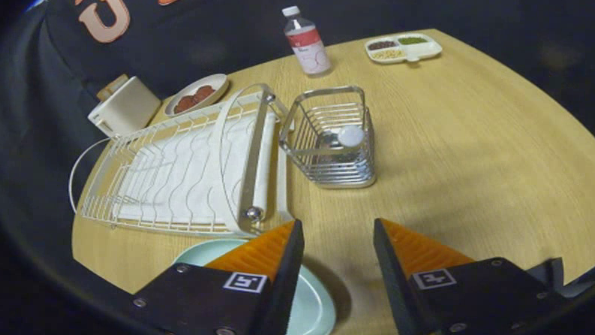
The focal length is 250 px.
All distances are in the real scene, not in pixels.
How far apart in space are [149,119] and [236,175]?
0.486m

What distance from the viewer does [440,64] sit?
0.365 metres

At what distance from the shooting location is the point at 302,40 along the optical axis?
1.285 ft

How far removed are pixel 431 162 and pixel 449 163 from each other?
0.021 metres

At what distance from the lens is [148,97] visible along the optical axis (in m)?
0.619

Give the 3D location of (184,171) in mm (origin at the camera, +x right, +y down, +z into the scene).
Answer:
(-189, 12, 382)

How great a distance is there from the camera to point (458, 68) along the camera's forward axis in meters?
0.338

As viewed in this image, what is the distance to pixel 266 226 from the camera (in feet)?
0.880

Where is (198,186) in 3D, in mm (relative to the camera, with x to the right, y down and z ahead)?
(-147, 35, 345)

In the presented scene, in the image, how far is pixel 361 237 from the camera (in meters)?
0.221

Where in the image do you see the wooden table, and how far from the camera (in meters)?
(478,161), 0.221 meters

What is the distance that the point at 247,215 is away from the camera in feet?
0.676

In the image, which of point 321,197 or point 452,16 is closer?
point 321,197

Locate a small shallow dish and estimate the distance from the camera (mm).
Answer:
(197, 95), 572 mm

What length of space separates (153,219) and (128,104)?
425 millimetres

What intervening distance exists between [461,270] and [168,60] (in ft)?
2.728

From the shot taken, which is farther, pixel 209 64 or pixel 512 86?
pixel 209 64

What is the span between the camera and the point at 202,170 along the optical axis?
36.8cm

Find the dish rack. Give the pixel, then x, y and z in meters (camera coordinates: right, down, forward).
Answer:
(179, 176), at (-0.197, 0.021, 0.378)

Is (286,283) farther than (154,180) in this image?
No

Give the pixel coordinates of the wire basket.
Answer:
(332, 138)
